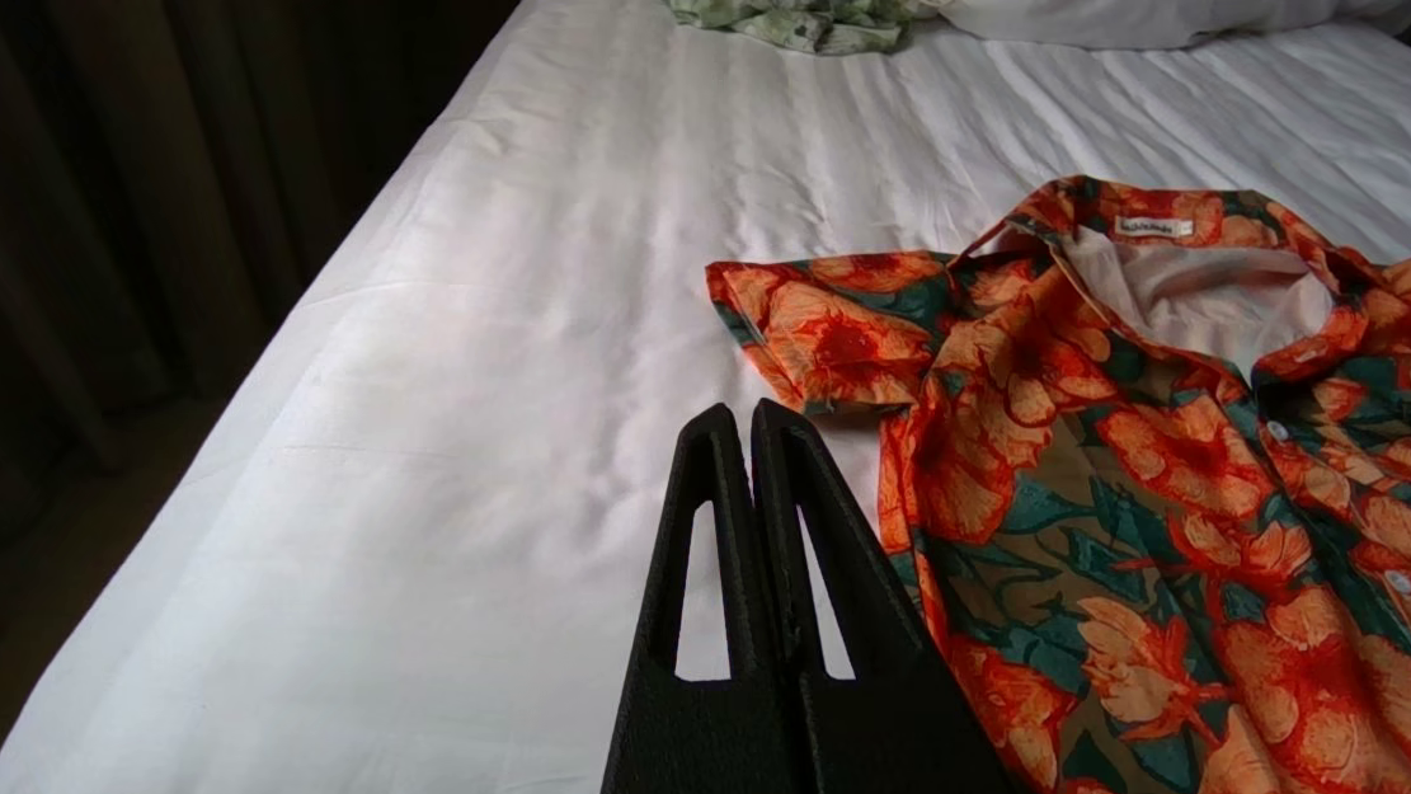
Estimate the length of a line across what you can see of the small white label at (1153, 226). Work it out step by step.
Physical size ≈ 5.9 cm
Endpoints: (1117, 225), (1193, 228)
Apparent size = √((1193 - 1117)² + (228 - 225)²) = 76 px
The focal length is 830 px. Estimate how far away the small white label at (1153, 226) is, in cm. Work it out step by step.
Depth = focal length · physical size / apparent size = 830 · 5.9 / 76 = 64.4 cm
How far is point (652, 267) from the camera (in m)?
0.565
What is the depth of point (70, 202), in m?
1.077
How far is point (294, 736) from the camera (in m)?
0.266
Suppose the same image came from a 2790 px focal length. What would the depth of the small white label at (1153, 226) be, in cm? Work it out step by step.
Depth = focal length · physical size / apparent size = 2790 · 5.9 / 76 = 216.6 cm
